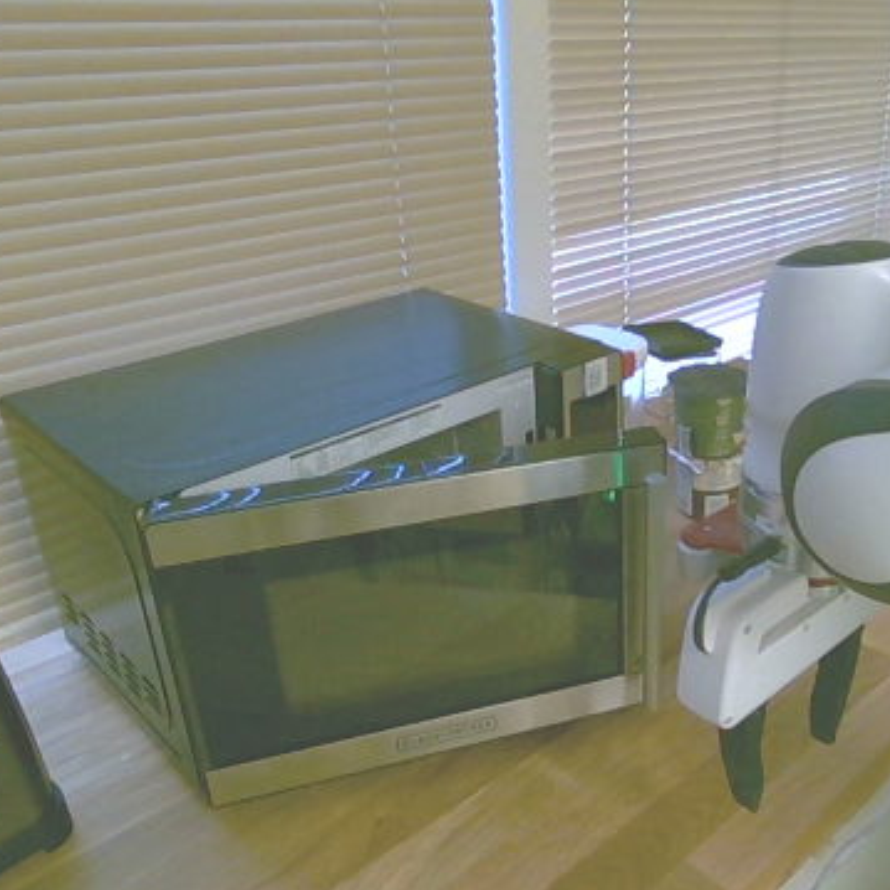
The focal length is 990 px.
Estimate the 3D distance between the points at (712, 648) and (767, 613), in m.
0.036
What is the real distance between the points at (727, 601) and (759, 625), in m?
0.023
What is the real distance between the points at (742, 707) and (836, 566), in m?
0.157
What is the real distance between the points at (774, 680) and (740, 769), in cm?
7.8
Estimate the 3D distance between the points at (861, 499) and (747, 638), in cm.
15.4
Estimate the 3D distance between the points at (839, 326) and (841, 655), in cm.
25.4
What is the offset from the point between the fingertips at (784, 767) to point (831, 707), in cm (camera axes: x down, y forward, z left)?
-3.7, 1.0, -3.3
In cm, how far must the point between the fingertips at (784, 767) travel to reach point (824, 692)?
5.6
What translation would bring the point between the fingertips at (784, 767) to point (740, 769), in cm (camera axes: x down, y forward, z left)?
-1.4, -4.7, 3.6
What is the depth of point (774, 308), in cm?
51.3
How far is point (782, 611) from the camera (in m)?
0.550
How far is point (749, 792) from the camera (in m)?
0.612
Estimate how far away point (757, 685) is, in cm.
55.5
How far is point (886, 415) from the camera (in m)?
0.400
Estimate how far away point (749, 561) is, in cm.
53.8
